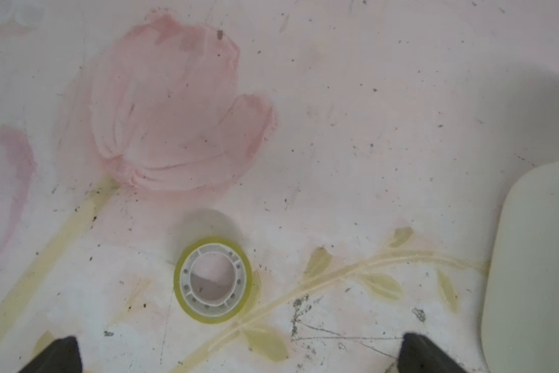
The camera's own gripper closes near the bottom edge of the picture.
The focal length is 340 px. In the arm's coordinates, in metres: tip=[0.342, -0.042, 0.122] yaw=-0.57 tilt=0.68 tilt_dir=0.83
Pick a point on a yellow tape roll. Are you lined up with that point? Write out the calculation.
Yellow tape roll: at (207, 307)
Spot straight below the gripper: (217, 296)
Error right in the image ~ -0.006 m
Error up in the image ~ -0.005 m
Image right, in the arm's axes = (cos(yaw), sin(yaw)) = (cos(-0.57), sin(-0.57)) = (0.842, -0.540)
Image up, in the arm's axes = (-sin(yaw), cos(yaw)) = (0.540, 0.842)
Move = error right * image right + error up * image up = -0.006 * (0.842, -0.540) + (-0.005) * (0.540, 0.842) = (-0.008, -0.001) m
Goal = tip + move = (0.342, -0.042) + (-0.008, -0.001) = (0.334, -0.043) m
Length of the move = sqrt((-0.008)**2 + (-0.001)**2) = 0.008 m
Lined up (within 0.02 m)? 0.008 < 0.02, so yes
